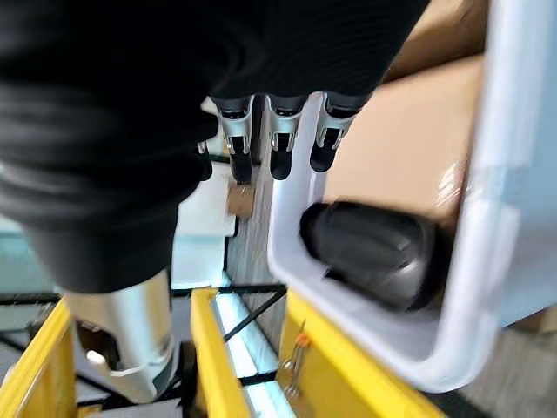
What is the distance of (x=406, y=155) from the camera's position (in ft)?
1.036

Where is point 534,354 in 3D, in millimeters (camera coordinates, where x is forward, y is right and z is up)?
(549, 546, -269)

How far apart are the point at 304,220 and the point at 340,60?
0.413 m

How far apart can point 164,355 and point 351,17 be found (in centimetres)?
9.7

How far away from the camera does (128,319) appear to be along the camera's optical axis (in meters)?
0.067

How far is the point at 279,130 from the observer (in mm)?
143

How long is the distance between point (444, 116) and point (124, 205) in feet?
1.064

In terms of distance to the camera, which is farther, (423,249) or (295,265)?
(295,265)

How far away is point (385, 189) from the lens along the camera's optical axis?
13.46 inches

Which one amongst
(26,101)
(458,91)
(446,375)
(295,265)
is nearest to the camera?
(26,101)

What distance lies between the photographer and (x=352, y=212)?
373 millimetres

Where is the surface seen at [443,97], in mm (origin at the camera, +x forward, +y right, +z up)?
(279, 180, 126)

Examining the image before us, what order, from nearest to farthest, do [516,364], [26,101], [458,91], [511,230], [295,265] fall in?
[26,101] < [511,230] < [458,91] < [295,265] < [516,364]

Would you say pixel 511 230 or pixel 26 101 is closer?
pixel 26 101

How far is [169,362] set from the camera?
8.3 centimetres

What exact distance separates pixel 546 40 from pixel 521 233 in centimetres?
13.2

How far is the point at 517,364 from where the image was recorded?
57.5 cm

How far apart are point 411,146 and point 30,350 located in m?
0.679

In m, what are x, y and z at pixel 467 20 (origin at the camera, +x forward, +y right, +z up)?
(0.249, 0.185, 0.185)

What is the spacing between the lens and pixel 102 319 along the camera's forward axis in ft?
0.213

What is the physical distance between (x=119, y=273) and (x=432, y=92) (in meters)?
0.341

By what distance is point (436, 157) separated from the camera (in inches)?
11.34

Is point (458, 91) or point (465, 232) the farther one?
point (458, 91)
